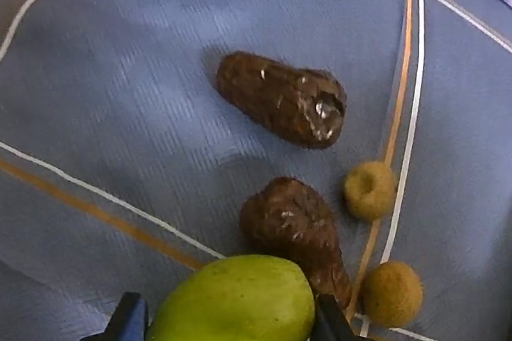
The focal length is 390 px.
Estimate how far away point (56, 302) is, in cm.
13.2
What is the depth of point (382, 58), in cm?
19.0
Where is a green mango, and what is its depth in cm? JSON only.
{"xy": [236, 320], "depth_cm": 10.6}
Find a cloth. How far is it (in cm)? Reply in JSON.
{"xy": [48, 20], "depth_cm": 16.4}
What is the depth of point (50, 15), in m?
0.164
